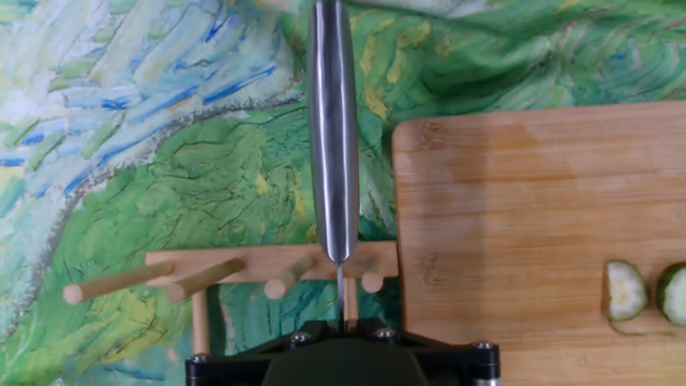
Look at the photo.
[INFO] camera range to the surface at (130, 331): 32 centimetres
[INFO] the surface at (184, 353) depth (from camera): 32 centimetres
[INFO] real distance the surface at (613, 357) to the surface at (556, 82): 17 centimetres
[INFO] depth of the surface at (613, 357): 28 centimetres
